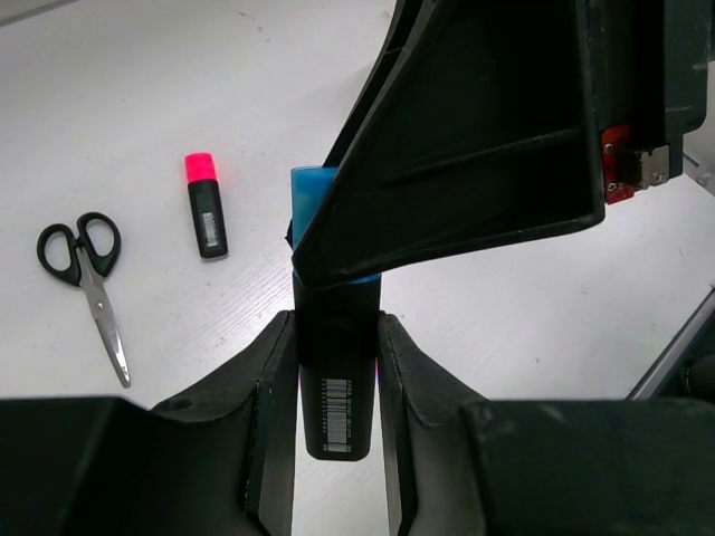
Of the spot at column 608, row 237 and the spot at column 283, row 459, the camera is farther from the spot at column 608, row 237.
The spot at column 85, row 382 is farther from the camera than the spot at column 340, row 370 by 19.0 centimetres.
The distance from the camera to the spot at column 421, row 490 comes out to 6.3 centimetres.
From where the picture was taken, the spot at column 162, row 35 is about 48.9 centimetres away.
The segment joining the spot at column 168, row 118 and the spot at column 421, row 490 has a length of 47.0 centimetres.
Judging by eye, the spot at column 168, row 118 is 44.1 centimetres from the camera.
